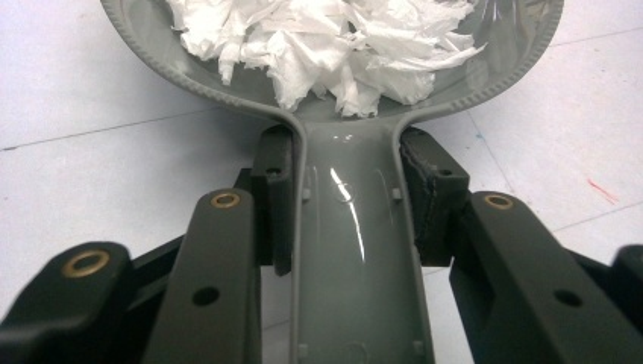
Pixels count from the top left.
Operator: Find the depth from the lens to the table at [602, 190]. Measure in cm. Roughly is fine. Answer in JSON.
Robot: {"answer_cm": 14}
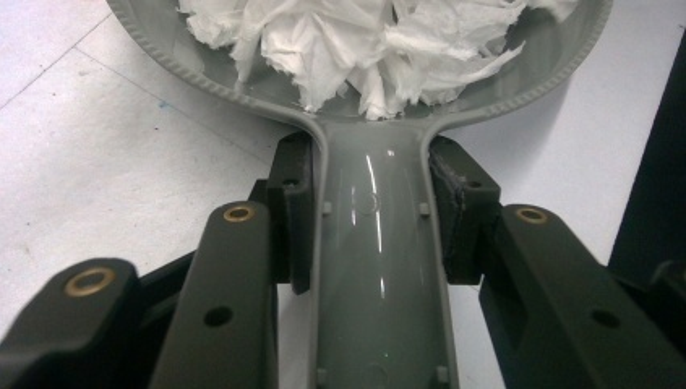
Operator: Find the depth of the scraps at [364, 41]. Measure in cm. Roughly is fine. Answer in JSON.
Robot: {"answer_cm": 11}
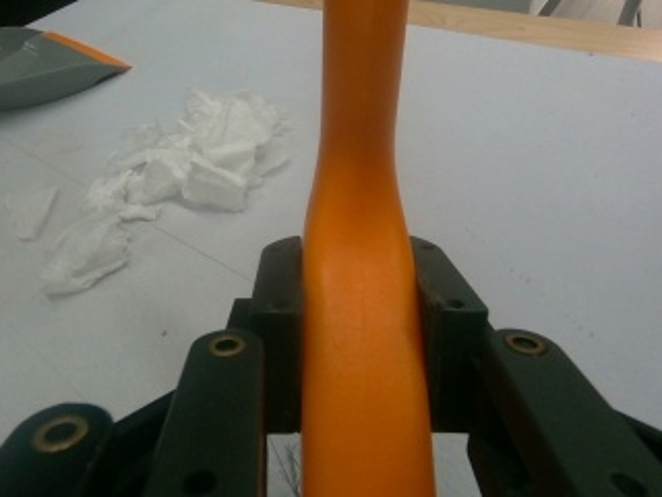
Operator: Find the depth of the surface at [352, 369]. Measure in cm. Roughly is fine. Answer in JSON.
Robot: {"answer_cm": 8}
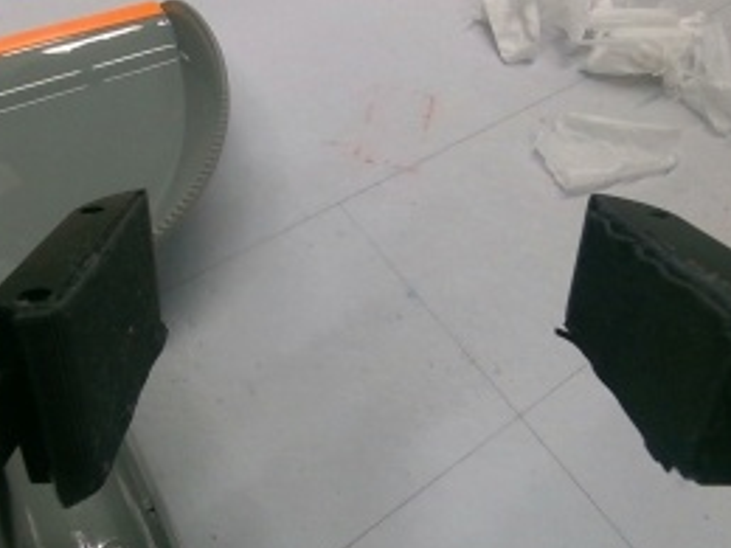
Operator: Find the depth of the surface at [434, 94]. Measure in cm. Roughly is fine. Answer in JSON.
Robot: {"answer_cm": 25}
